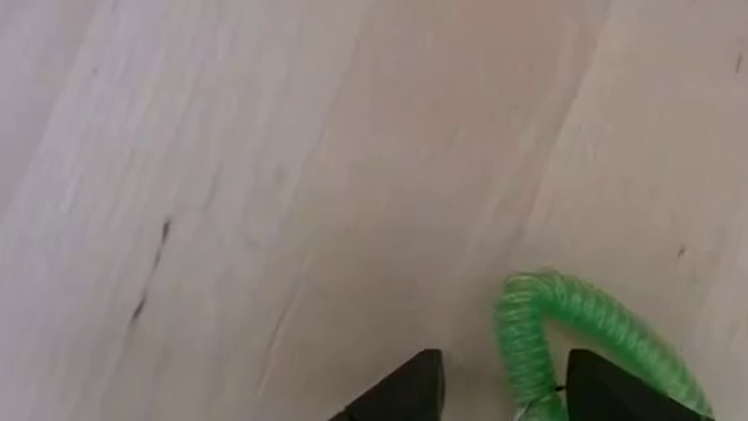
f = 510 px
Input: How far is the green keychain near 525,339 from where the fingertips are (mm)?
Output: 15 millimetres
